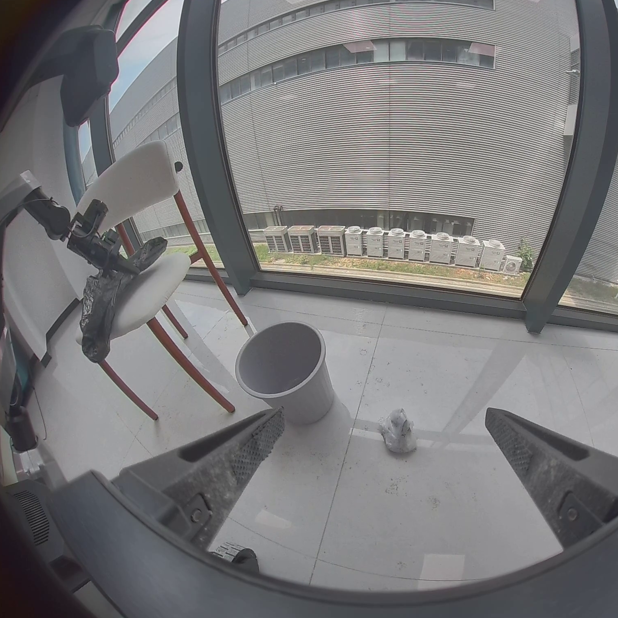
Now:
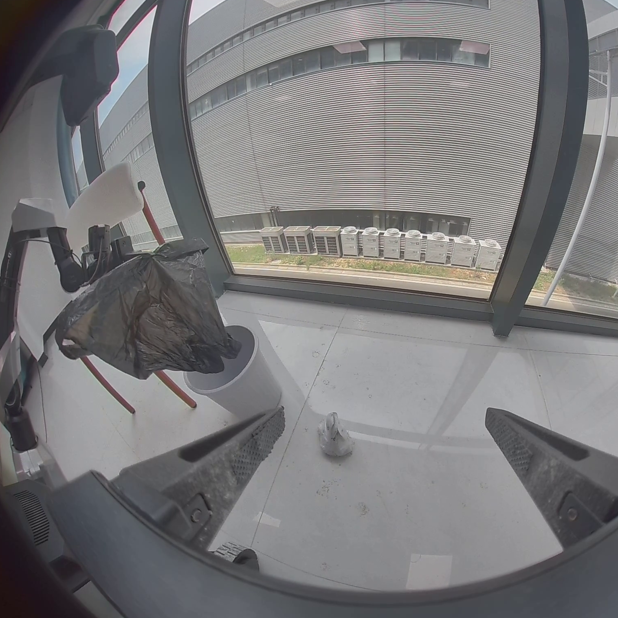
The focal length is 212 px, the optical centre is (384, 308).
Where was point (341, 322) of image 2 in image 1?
[381, 320]
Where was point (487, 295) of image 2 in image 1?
[518, 294]
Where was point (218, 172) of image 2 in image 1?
[251, 164]
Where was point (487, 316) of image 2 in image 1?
[519, 314]
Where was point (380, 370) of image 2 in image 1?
[428, 366]
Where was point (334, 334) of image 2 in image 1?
[376, 331]
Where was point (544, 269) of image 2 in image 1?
hidden
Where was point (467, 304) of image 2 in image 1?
[501, 303]
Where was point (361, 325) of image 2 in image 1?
[402, 322]
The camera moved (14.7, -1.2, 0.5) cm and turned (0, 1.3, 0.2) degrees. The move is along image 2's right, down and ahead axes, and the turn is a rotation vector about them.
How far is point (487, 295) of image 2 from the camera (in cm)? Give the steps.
Same point in image 1: (518, 294)
Lens distortion: too large to triangulate
Depth ≈ 87.4 cm
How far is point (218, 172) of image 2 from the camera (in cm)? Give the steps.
Same point in image 1: (251, 164)
Lens distortion: too large to triangulate
Depth ≈ 68.3 cm
